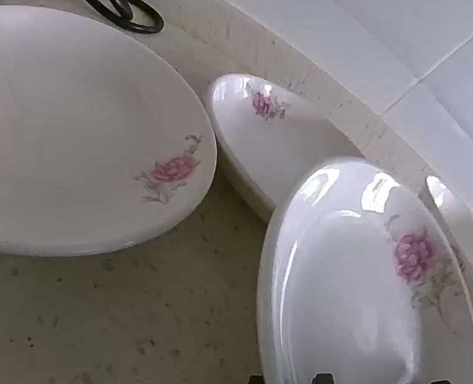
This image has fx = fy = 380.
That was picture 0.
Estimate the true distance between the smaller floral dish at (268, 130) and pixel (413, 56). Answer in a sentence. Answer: A straight line from the smaller floral dish at (268, 130) to pixel (413, 56) would be 156 millimetres long.
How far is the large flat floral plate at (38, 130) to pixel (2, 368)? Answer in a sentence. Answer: Pixel (2, 368) lies at a distance from the large flat floral plate at (38, 130) of about 79 millimetres.
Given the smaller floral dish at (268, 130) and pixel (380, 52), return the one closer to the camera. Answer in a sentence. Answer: Comparing the smaller floral dish at (268, 130) and pixel (380, 52), the smaller distance from the camera belongs to the smaller floral dish at (268, 130).
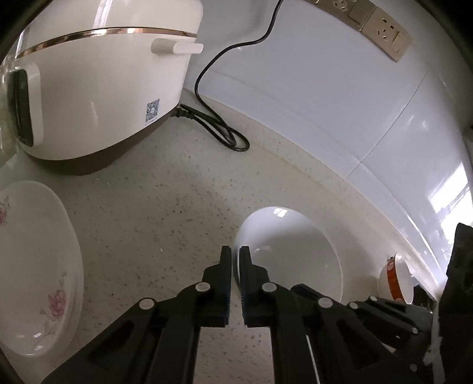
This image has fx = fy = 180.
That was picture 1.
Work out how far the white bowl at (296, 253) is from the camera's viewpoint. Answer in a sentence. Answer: From the viewpoint of this photo, the white bowl at (296, 253) is 160 millimetres away.
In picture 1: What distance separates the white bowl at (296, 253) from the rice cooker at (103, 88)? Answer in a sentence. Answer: A string stretched from the white bowl at (296, 253) to the rice cooker at (103, 88) would measure 220 millimetres.
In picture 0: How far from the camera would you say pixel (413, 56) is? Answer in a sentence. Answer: Relative to the camera, pixel (413, 56) sits at a depth of 278 millimetres.
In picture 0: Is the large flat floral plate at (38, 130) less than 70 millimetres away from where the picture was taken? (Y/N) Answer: N
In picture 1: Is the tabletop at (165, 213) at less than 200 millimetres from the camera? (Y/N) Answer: Y
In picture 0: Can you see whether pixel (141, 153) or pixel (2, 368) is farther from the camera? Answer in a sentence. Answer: Between pixel (141, 153) and pixel (2, 368), the greater distance from the camera belongs to pixel (141, 153).
